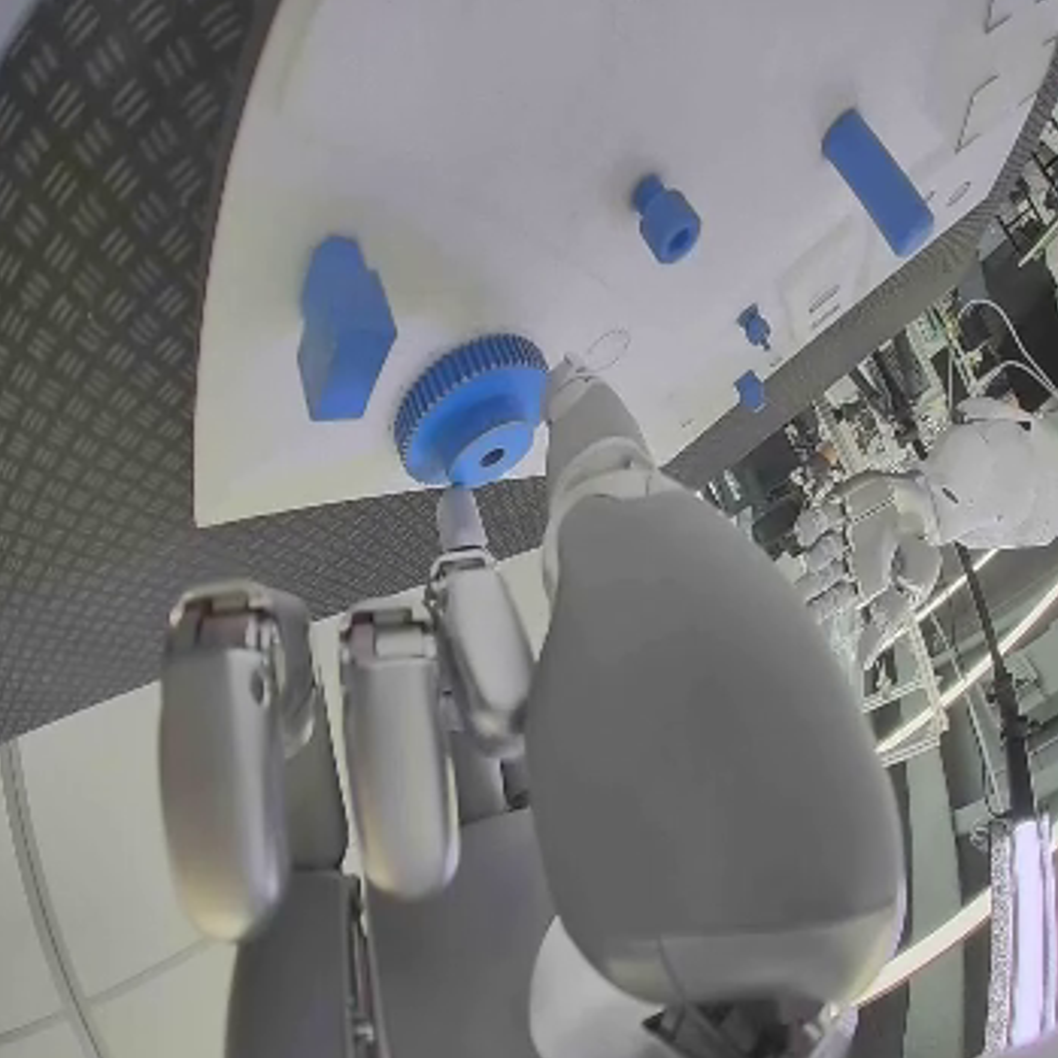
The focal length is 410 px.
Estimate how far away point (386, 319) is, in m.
0.064
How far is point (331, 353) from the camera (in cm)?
6.0
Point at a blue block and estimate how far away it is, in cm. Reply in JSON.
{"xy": [347, 325], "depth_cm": 5.9}
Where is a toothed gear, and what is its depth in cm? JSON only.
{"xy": [480, 410], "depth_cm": 12.1}
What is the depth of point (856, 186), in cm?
8.4
